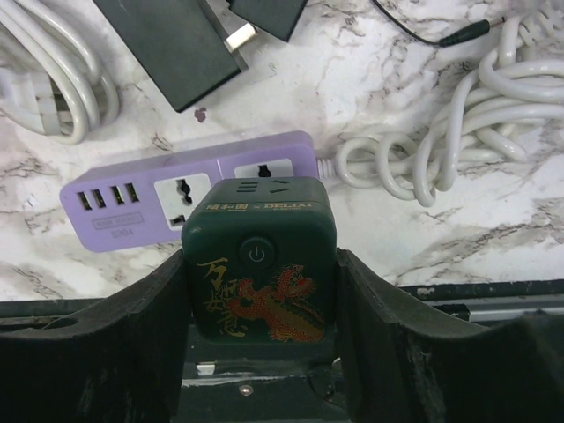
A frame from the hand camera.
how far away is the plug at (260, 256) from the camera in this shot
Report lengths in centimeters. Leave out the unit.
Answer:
12.0
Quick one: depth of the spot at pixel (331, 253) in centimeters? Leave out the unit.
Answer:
12.3
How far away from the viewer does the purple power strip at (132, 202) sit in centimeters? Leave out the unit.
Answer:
21.1
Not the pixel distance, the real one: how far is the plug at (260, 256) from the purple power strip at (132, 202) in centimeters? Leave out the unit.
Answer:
12.7
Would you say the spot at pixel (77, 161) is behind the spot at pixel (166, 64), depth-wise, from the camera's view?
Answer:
Yes.
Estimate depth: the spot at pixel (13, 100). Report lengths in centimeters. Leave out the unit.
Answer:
17.9
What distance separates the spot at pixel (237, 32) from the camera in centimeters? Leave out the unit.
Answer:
18.0
